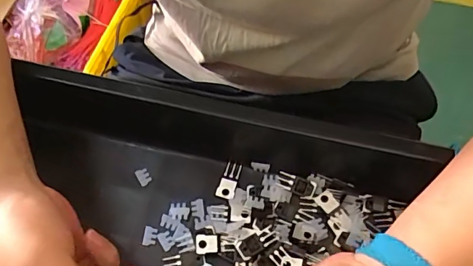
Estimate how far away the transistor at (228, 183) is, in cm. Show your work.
Endpoints: (235, 162), (223, 198)
Real size ≈ 3.4 cm
Size in the image = sqrt((235 - 223)^2 + (198 - 162)^2) = 38 px
Focal length ≈ 440 px
Distance = focal length * real size / size in the image = 440 * 3.4 / 38 = 39.4 cm
